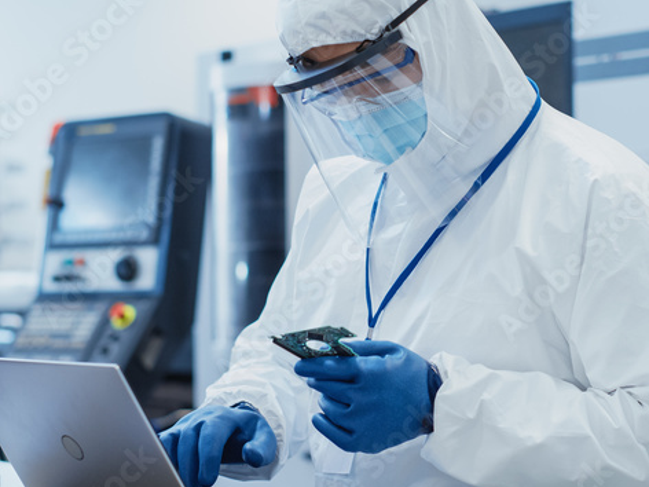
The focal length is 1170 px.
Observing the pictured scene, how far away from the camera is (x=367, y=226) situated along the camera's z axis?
1.75 meters

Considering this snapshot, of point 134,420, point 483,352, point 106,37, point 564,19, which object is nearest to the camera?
point 134,420

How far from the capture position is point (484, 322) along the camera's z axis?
4.93ft

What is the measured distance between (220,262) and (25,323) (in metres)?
0.61

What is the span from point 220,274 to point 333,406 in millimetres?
2317

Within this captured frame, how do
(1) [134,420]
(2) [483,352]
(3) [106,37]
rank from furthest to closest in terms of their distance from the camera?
(3) [106,37], (2) [483,352], (1) [134,420]

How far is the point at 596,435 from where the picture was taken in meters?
1.32

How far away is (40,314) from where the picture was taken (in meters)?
3.38

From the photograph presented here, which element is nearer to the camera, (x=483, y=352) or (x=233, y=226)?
(x=483, y=352)

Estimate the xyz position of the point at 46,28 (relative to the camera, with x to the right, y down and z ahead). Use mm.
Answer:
(-1333, -1035, 5751)

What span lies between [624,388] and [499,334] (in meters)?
0.20

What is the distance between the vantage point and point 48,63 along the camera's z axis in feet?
18.9

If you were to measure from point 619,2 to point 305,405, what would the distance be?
163cm

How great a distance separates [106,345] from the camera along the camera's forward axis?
3193 millimetres

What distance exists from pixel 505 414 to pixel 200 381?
2.47m

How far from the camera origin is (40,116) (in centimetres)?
576

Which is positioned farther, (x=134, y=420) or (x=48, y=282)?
(x=48, y=282)

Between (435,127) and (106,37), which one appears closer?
(435,127)

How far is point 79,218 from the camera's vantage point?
11.3 ft

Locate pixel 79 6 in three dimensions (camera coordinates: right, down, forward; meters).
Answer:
(-1.19, -1.16, 5.81)

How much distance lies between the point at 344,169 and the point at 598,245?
1.86 feet

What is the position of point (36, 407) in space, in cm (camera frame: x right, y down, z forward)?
(-31, 18, 131)

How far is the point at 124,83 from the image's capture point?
5.90m
